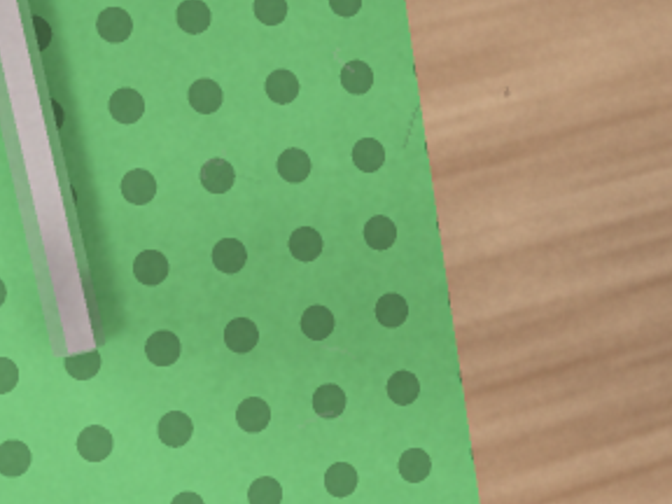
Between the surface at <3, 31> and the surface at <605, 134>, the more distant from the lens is the surface at <605, 134>.
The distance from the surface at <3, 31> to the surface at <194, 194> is 1.8 in.
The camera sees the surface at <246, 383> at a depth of 7.4 in.
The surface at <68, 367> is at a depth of 6.9 in.
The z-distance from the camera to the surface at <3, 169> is 6.8 in.
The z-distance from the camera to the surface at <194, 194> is 7.3 in.
